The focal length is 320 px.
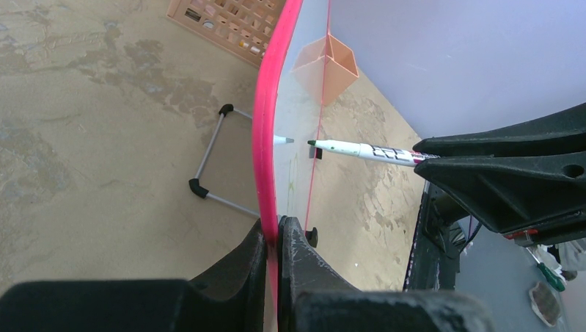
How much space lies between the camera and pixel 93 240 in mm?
272

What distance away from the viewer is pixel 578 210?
0.601 ft

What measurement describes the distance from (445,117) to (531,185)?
732 millimetres

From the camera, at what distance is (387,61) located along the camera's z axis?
2.802 ft

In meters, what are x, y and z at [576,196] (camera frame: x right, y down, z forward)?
(0.168, 0.018, 0.182)

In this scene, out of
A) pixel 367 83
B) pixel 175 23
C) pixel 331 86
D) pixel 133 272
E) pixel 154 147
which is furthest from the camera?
pixel 367 83

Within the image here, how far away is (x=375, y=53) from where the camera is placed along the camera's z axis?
0.858 meters

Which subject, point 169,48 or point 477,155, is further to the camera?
point 169,48

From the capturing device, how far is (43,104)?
30.3cm

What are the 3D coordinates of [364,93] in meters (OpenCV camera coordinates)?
(0.177, -0.179, 0.784)

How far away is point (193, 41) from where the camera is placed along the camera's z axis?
483 mm

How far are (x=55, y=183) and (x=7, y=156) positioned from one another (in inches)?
1.57

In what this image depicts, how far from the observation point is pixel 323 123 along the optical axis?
1.970 feet

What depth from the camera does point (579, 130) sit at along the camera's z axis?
0.603ft

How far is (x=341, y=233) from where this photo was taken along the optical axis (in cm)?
47.4

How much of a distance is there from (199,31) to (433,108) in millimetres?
648

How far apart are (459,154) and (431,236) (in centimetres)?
45.4

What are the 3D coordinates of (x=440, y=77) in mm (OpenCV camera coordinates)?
(384, -229, 814)

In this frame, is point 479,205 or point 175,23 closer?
point 479,205

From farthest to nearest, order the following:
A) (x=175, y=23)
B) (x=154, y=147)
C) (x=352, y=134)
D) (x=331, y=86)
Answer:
(x=352, y=134)
(x=331, y=86)
(x=175, y=23)
(x=154, y=147)

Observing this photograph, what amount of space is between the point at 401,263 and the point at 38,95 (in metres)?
0.538

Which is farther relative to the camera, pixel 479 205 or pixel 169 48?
pixel 169 48

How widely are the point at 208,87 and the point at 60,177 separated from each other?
0.752ft
